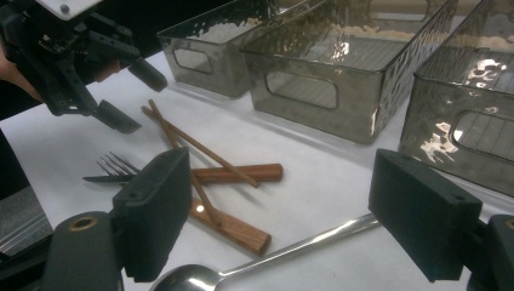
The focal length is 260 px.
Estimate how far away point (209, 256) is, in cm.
19.2
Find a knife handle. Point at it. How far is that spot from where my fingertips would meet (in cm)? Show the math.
Where the fingertips would meet: at (277, 160), depth ≈ 11.2 cm
Knife handle: at (246, 235), depth ≈ 18.7 cm
Ahead = object depth - fingertip depth = 18.7 - 11.2 = 7.5 cm
Right of the fingertips ≈ -1.6 cm
Down from the fingertips ≈ 5.8 cm
Distance = sqrt(ahead^2 + right^2 + down^2) = sqrt(7.5^2 + (-1.6)^2 + 5.8^2) = 9.6 cm
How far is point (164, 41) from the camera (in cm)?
38.7
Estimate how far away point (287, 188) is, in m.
0.228
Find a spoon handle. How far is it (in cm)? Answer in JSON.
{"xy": [366, 221], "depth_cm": 19.2}
